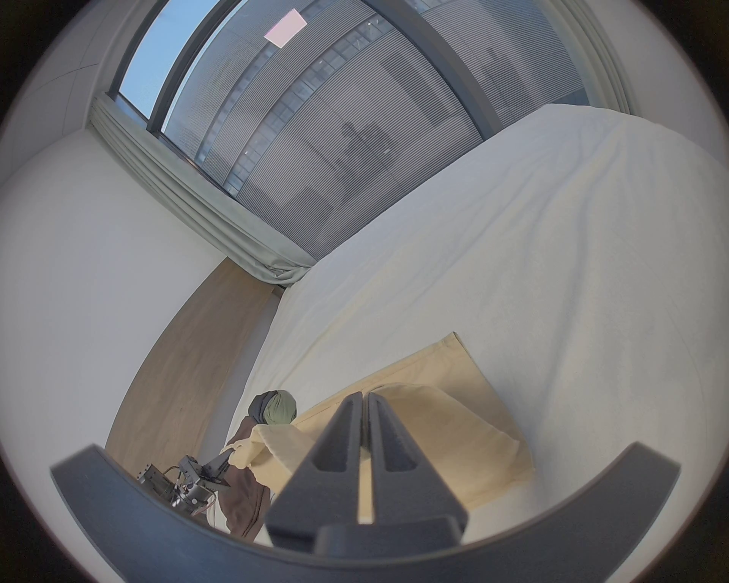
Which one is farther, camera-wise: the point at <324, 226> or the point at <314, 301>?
The point at <324, 226>.
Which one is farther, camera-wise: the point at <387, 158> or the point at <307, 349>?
The point at <387, 158>.
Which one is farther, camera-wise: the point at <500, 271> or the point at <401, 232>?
The point at <401, 232>.
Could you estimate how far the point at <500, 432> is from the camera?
16 centimeters.
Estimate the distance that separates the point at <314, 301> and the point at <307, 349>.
26 centimeters.
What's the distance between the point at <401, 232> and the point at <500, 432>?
61 centimeters.
